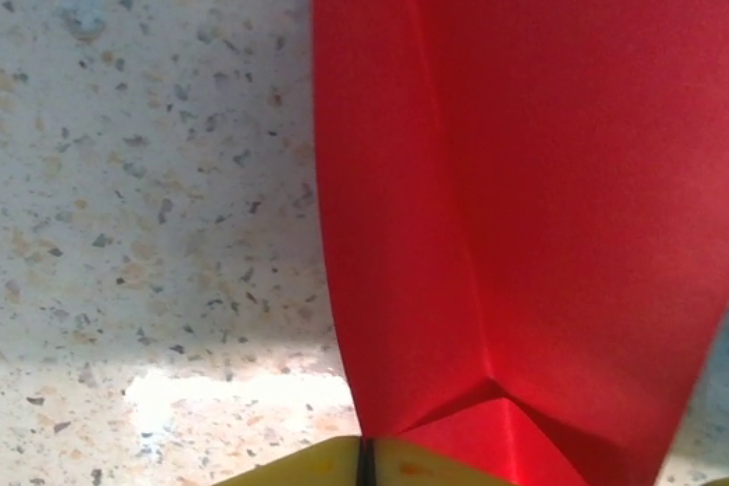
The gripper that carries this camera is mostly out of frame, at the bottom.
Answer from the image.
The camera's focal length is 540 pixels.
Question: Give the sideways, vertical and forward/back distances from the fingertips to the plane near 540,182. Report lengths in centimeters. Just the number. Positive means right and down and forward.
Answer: (+3.4, -3.9, +3.5)

